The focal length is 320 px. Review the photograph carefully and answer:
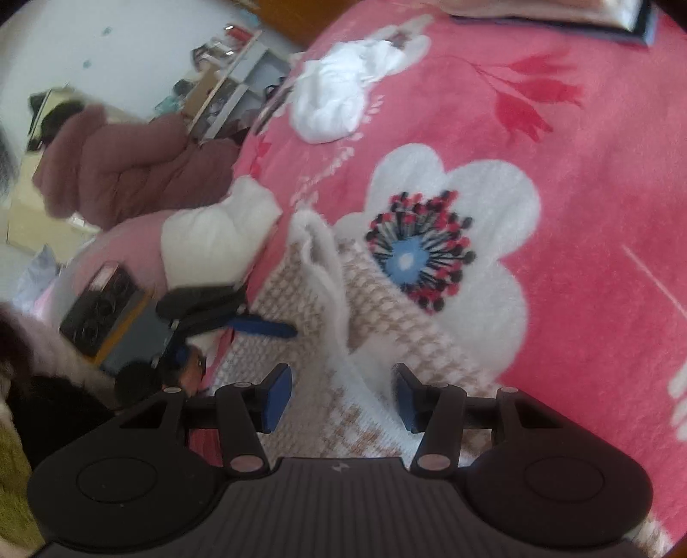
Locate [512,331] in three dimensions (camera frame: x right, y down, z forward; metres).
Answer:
(0.098, 0.021, 0.163)

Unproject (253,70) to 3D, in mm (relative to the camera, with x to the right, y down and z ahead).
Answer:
(-537, -1386, 1575)

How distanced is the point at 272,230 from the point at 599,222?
1.289 ft

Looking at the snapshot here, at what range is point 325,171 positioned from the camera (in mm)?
377

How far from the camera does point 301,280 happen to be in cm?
26.4

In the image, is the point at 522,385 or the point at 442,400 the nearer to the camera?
the point at 442,400

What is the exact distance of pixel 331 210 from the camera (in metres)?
0.344

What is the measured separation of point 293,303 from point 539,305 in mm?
189

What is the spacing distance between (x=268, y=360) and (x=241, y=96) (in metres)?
1.855

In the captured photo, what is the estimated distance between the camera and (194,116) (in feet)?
4.903

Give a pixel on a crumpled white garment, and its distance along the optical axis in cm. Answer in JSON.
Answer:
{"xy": [339, 99], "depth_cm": 38.7}

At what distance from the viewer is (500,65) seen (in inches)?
8.47

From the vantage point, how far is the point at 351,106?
367mm

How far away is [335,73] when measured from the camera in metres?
0.390

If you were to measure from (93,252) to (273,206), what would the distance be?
39.0 cm

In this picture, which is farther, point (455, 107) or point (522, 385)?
point (455, 107)

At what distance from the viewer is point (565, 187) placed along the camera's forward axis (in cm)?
15.7

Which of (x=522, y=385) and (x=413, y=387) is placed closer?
(x=413, y=387)
